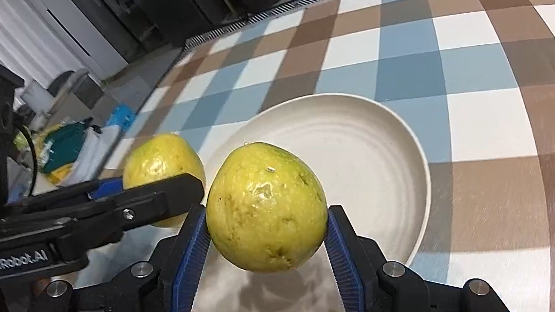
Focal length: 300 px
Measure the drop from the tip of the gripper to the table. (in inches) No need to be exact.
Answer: 3 inches
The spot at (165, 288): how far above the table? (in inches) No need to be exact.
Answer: 5 inches
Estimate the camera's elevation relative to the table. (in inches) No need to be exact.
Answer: 7 inches
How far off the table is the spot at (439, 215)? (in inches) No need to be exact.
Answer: 0 inches
